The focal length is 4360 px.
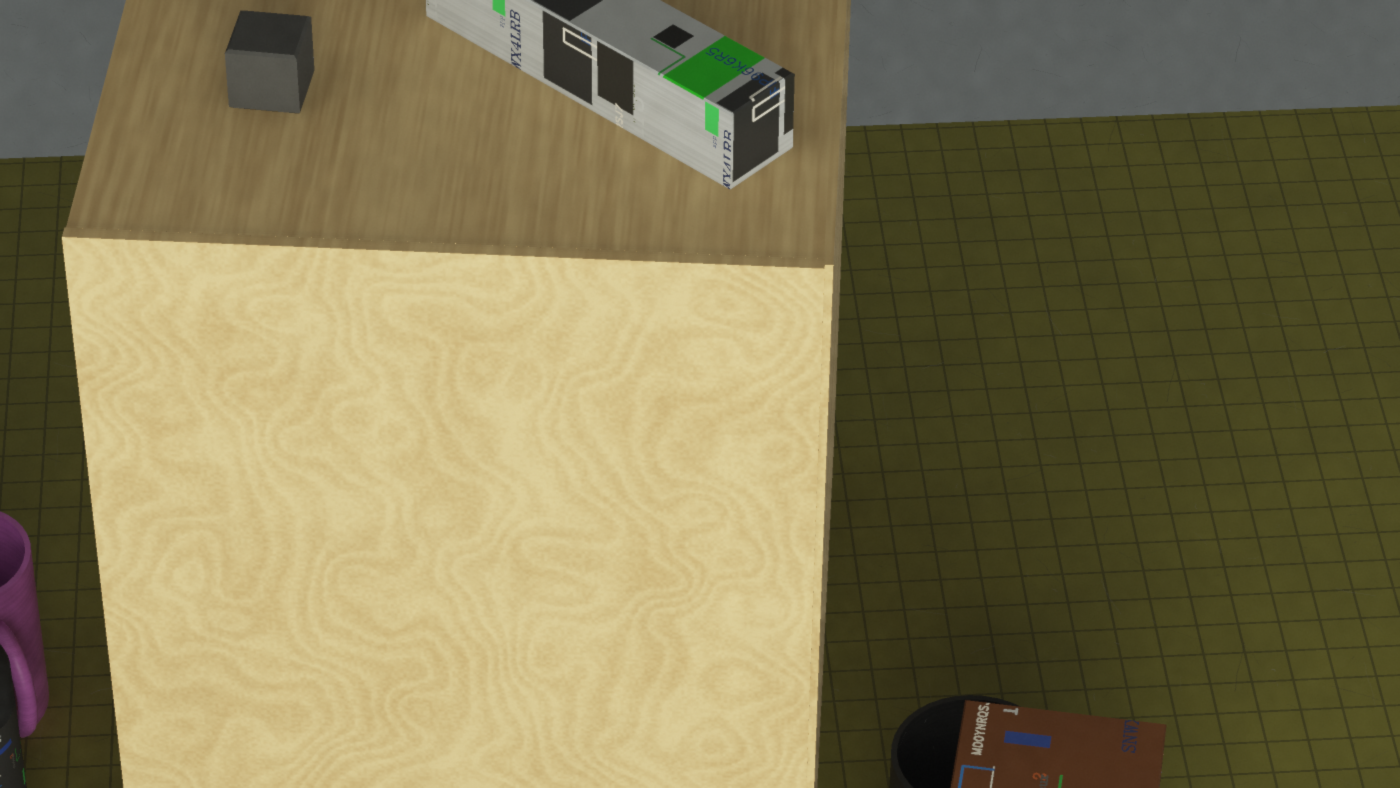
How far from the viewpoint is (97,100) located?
12.318 ft

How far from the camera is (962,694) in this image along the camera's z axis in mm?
2337

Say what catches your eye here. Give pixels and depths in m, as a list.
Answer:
- mug (22, 625): 2.264 m

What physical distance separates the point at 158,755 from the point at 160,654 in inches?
2.58

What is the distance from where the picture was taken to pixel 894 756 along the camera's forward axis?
217.7 centimetres

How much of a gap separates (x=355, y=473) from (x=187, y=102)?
0.176 m

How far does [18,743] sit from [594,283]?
1.711 feet

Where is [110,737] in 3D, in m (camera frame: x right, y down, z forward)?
(-0.312, 0.182, 2.307)

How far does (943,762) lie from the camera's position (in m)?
2.235

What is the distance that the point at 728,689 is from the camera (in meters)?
1.960

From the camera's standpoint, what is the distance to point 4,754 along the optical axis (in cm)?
216.2

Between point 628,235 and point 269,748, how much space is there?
340 millimetres

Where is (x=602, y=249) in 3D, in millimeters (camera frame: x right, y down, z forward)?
(-40, -60, 1806)

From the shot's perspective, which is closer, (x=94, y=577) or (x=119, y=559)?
(x=119, y=559)

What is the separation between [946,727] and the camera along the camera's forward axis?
2.218 metres

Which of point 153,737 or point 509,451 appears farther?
point 153,737

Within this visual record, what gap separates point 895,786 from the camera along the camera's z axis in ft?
7.133
